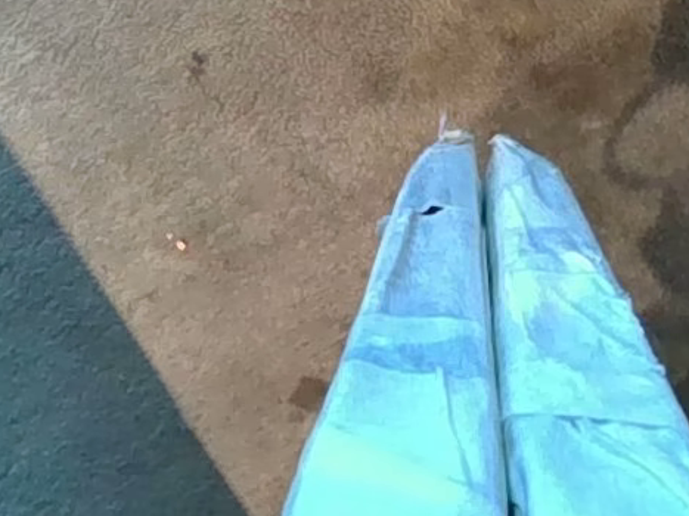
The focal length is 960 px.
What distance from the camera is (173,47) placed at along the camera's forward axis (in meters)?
0.50

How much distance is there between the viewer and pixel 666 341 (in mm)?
523

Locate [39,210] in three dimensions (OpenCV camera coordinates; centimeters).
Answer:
(-16.7, -2.7, 53.2)

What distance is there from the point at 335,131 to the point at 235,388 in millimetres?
158

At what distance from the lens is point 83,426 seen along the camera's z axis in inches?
22.28

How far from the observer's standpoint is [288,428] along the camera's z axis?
555 mm

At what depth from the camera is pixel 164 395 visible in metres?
0.56

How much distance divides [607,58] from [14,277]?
344 mm

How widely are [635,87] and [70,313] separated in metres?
0.33

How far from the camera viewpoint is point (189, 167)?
517mm

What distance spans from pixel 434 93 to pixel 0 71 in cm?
23.0

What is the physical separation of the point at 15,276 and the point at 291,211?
0.16m

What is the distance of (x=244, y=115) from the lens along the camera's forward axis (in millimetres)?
507

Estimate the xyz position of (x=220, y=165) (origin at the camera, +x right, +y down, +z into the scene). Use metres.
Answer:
(-0.066, -0.050, 0.516)

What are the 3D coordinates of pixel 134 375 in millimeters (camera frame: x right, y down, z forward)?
(-119, 66, 554)

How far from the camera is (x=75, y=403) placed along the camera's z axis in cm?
56.2

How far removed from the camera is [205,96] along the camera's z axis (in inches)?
19.93

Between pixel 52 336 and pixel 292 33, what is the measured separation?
22.0 cm
